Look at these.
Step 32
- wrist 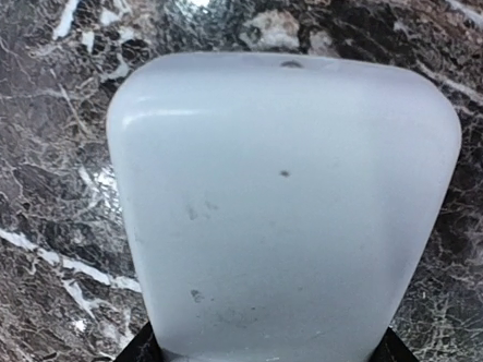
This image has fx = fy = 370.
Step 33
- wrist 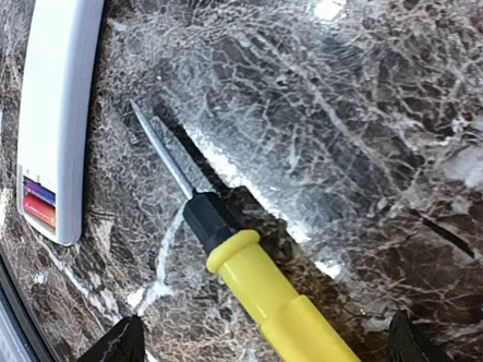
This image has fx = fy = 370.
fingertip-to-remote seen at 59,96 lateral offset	93 mm to the left
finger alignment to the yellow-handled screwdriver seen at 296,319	9 mm to the right; 5 mm up
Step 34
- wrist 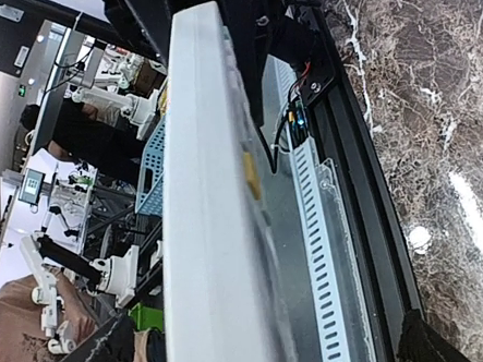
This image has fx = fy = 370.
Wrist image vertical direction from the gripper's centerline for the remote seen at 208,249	up
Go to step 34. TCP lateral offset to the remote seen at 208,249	11 mm to the left
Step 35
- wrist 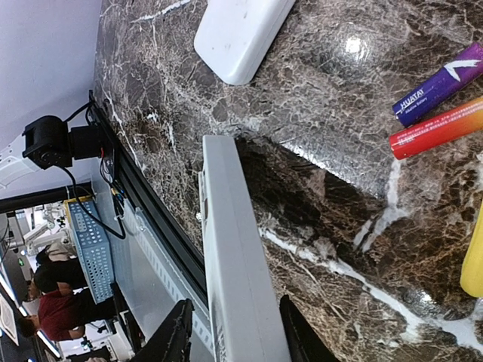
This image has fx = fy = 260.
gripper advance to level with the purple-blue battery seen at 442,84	9 mm
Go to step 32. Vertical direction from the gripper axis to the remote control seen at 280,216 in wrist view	up
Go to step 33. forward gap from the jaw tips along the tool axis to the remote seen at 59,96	84 mm
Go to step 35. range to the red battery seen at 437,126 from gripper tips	102 mm
